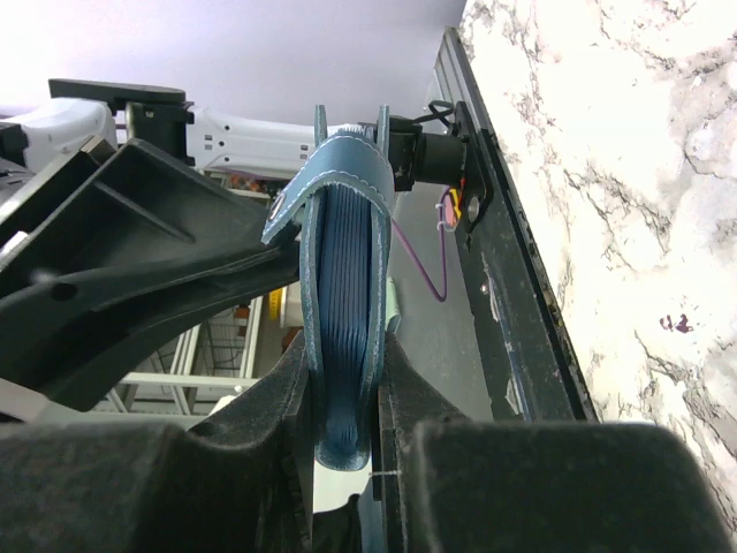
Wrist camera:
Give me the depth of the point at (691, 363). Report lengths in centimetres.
23.3 centimetres

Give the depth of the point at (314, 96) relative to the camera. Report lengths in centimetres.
81.5 centimetres

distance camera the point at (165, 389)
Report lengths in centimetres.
232.9 centimetres

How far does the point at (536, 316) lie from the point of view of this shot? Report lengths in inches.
15.5 inches

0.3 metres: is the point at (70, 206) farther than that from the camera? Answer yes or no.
No

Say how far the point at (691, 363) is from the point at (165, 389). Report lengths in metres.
2.492 metres

